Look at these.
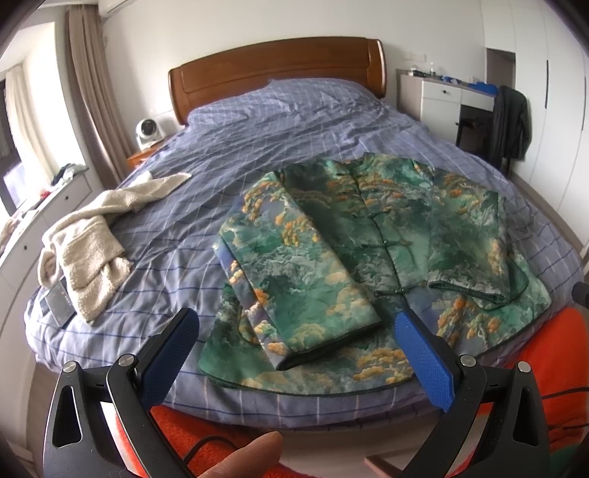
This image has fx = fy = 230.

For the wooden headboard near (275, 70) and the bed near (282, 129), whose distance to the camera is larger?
Depth comparison of the wooden headboard near (275, 70) and the bed near (282, 129): the farther is the wooden headboard.
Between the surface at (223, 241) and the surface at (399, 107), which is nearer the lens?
Of the surface at (399, 107) and the surface at (223, 241), the lower depth value goes to the surface at (223, 241).
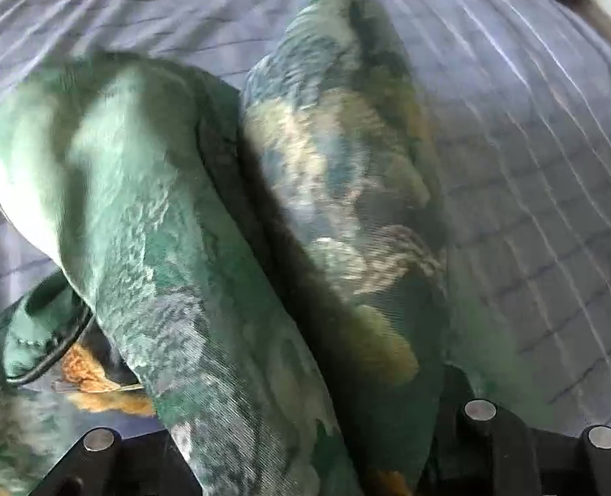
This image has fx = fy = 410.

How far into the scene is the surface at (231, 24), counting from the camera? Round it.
The surface at (231, 24) sits 0.43 m from the camera.
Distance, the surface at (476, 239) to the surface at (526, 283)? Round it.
Between the surface at (476, 239) and the surface at (526, 283), the distance is 0.05 m.
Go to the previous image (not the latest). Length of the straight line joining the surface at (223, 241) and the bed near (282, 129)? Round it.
The 3D distance between the surface at (223, 241) and the bed near (282, 129) comes to 0.89 m.
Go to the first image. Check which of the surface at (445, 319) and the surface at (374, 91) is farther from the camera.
Of the surface at (445, 319) and the surface at (374, 91), the one with the larger depth is the surface at (374, 91).
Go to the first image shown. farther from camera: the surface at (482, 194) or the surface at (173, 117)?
Between the surface at (173, 117) and the surface at (482, 194), the one that lies farther from the camera is the surface at (173, 117).
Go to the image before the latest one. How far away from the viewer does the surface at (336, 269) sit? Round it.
The image puts the surface at (336, 269) at a depth of 0.33 m.
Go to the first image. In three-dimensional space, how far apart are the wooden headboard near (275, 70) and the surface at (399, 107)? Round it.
Measured in 3D, the distance from the wooden headboard near (275, 70) to the surface at (399, 107) is 1.17 m.
